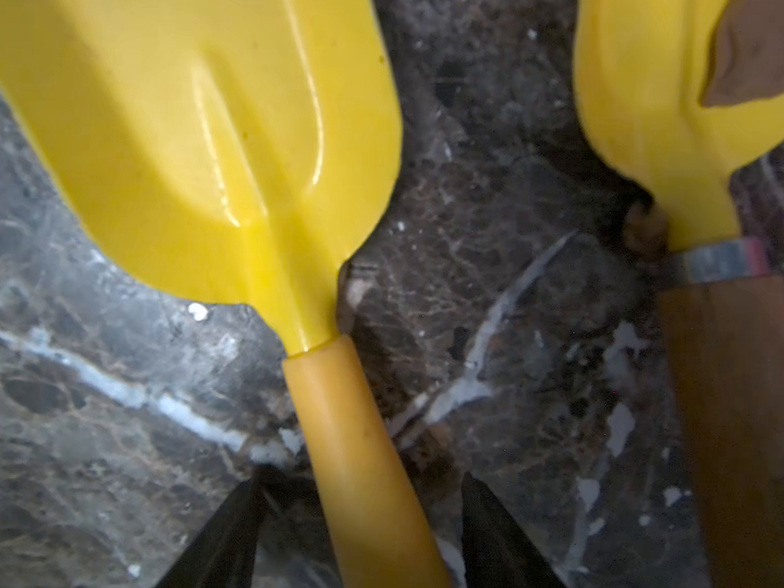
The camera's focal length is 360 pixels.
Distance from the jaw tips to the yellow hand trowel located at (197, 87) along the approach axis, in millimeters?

About 25 mm, forward only.

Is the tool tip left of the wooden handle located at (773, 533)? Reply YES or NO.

YES

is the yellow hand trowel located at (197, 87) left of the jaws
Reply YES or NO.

YES

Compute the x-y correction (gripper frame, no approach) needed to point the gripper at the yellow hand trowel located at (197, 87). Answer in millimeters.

It's 35 mm left and 90 mm up.

